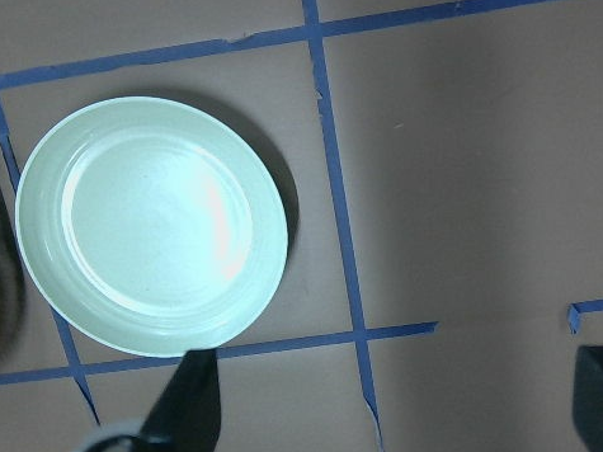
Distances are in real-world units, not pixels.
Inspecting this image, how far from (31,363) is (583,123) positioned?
1.567 ft

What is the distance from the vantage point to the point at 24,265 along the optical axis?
0.488 metres

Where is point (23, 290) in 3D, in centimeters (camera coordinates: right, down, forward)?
(-22.1, 5.1, 49.5)

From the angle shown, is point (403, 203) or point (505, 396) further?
point (505, 396)

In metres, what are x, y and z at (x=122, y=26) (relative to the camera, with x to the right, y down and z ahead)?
(-0.124, -0.139, 0.422)

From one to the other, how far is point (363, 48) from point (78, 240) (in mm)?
257

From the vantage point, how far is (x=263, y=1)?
1.335 feet

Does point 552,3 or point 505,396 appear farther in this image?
point 505,396

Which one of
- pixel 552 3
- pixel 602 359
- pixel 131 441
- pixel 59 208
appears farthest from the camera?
pixel 59 208

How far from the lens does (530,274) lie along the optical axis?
0.448 metres

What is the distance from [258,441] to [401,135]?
0.954 ft

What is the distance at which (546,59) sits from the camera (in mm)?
397

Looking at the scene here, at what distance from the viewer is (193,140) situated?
0.429 metres

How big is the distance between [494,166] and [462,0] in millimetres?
119

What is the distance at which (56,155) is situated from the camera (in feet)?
1.434

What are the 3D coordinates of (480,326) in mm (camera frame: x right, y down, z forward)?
(143, 81, 466)

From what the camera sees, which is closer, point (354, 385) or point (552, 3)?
point (552, 3)

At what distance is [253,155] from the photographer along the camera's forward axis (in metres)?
0.416

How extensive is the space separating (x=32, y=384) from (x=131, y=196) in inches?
7.80

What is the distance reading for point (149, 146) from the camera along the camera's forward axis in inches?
17.22

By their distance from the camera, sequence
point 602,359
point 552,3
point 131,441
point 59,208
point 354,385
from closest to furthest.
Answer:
point 131,441 < point 602,359 < point 552,3 < point 59,208 < point 354,385

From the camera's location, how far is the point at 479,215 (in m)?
0.437

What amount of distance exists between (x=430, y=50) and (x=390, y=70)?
3.1 cm
